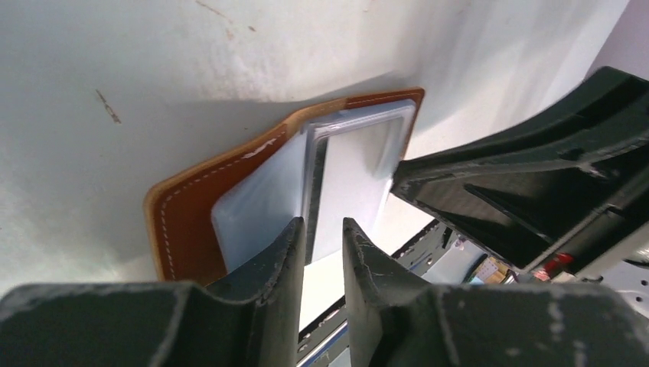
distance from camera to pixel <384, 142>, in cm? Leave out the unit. 17.7
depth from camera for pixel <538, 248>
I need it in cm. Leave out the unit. 16.9
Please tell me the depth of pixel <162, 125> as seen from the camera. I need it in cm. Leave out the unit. 10.2
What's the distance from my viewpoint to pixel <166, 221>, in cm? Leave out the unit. 11.9
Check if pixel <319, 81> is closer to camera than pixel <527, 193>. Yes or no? Yes
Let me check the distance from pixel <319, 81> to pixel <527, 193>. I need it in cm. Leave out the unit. 12.0
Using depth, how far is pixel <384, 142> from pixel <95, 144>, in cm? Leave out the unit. 12.9
